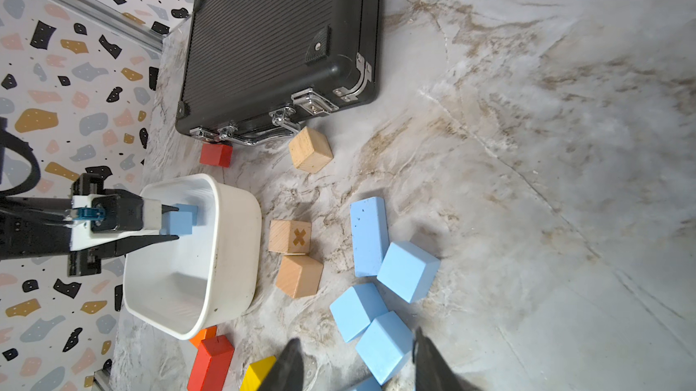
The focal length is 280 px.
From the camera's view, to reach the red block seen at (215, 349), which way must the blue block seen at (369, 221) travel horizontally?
left
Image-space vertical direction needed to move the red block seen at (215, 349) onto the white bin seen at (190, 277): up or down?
up
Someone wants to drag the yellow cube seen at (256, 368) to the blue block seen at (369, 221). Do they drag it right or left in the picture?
right
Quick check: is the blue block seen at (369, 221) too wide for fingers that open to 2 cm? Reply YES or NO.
YES
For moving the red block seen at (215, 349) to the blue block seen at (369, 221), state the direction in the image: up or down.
up
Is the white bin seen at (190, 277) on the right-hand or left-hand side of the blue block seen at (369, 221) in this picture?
left
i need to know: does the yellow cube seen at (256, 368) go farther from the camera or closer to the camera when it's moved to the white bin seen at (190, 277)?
farther
